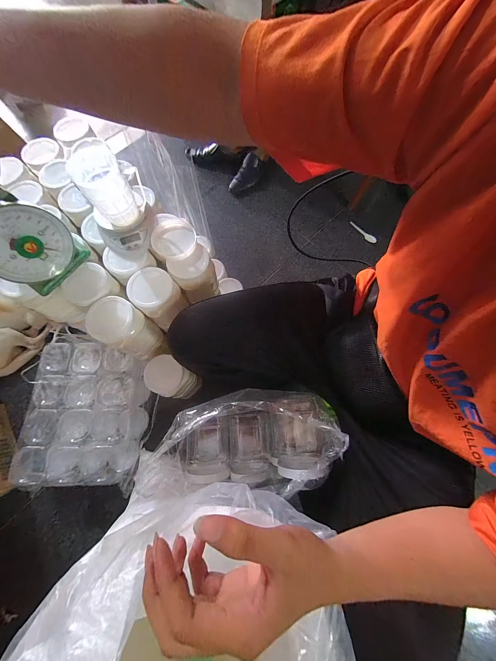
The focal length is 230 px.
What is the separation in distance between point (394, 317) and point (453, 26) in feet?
0.70

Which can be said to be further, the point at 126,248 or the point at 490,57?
the point at 126,248

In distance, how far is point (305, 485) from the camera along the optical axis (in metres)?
0.38

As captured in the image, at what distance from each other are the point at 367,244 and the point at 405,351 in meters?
0.86

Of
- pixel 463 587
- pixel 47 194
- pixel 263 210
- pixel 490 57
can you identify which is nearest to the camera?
pixel 490 57

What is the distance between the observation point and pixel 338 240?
3.346ft

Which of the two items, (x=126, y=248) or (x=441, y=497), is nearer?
(x=441, y=497)

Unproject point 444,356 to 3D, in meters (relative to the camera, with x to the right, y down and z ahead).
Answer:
(0.204, 0.027, 0.244)

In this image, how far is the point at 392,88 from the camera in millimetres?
149

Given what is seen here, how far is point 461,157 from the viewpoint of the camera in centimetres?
14.9

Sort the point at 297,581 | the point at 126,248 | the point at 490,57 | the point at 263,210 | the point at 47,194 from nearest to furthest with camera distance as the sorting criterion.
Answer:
the point at 490,57, the point at 297,581, the point at 126,248, the point at 47,194, the point at 263,210

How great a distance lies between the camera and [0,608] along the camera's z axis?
0.68 m

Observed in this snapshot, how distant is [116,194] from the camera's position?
0.42m

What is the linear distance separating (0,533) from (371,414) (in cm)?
114.7

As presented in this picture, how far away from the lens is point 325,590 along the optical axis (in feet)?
0.61

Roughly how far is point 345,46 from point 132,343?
521mm

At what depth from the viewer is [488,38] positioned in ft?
0.40

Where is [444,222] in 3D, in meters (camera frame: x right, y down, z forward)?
(0.149, -0.082, 0.177)

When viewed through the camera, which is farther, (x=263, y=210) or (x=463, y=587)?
(x=263, y=210)

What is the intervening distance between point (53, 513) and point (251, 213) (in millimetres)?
1298

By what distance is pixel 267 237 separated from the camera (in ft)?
3.33

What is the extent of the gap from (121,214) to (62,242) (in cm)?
12.6

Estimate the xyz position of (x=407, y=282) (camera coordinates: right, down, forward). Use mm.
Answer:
(156, -47, 229)
